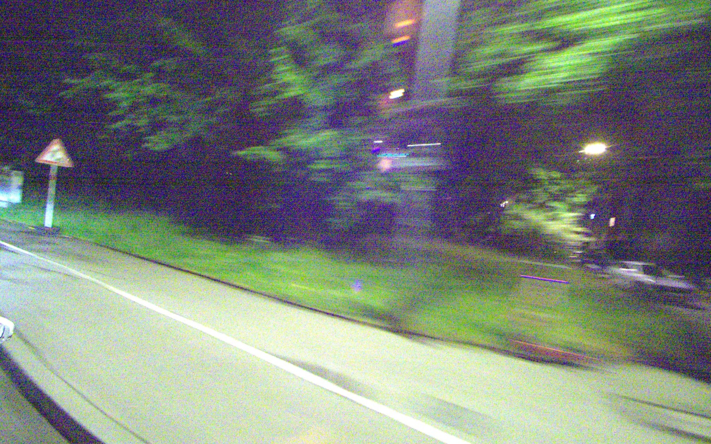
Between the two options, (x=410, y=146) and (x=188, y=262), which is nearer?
(x=410, y=146)

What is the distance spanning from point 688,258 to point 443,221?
17229 millimetres

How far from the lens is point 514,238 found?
18.6 m

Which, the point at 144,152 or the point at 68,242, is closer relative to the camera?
the point at 68,242

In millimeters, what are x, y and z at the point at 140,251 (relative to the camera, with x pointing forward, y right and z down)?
(8967, -5312, 469)

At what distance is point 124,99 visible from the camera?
32.5 feet

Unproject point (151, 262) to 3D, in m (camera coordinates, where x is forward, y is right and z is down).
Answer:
(8.26, -4.65, 0.67)

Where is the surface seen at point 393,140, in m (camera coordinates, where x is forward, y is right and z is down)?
(5.44, 0.54, -1.31)

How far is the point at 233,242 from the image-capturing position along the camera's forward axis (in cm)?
1078

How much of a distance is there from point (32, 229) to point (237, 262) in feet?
25.6

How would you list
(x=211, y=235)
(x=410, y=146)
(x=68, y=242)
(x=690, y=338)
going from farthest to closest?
(x=211, y=235), (x=68, y=242), (x=690, y=338), (x=410, y=146)

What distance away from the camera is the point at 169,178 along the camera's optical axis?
2499 centimetres

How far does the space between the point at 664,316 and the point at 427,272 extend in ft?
15.8

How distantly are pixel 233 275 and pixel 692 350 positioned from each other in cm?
798

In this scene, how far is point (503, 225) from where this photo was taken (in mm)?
20303

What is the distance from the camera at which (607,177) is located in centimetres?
1038

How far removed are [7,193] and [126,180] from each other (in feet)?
44.2

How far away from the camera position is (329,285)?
6947 mm

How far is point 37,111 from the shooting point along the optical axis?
41.1ft

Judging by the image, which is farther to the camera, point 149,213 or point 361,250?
point 149,213

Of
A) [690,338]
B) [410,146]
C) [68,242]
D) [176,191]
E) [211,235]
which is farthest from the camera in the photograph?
[176,191]

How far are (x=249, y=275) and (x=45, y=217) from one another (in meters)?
10.1
